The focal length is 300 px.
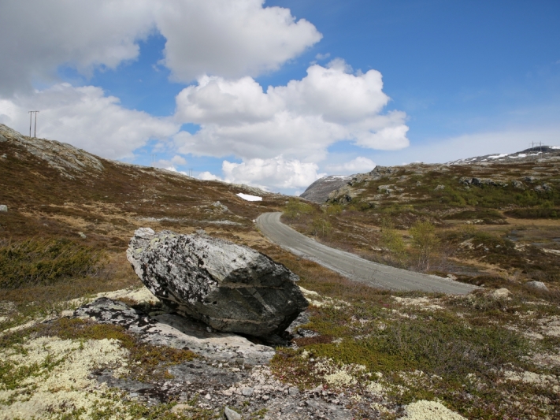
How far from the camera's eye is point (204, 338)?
9981 mm

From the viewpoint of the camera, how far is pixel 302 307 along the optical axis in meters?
11.1

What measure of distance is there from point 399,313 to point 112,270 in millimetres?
19694

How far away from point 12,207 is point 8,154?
4520 centimetres

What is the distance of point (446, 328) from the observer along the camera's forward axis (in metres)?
12.1

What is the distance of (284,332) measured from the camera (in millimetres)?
11943

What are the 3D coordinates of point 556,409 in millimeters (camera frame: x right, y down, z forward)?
(6390, 4611, 7053)

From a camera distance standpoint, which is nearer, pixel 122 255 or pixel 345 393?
pixel 345 393

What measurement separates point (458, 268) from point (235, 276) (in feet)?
137

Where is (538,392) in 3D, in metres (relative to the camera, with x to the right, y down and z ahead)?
(6.51, 4.59, 7.68)

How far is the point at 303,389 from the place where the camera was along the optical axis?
770cm

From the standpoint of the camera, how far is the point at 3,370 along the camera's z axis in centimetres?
694

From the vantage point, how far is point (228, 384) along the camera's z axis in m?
7.66

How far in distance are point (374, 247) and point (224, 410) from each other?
183 feet

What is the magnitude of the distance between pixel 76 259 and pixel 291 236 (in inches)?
1701

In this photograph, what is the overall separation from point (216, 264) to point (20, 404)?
522cm

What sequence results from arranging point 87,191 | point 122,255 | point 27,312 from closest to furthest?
point 27,312 < point 122,255 < point 87,191

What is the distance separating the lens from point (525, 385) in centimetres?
798

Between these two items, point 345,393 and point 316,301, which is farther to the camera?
point 316,301

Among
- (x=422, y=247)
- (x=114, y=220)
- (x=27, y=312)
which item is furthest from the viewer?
(x=114, y=220)

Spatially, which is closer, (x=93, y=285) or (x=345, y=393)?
(x=345, y=393)

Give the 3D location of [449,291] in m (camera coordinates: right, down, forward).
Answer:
(13.96, 6.71, 25.10)

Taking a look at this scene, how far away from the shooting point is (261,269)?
9925mm
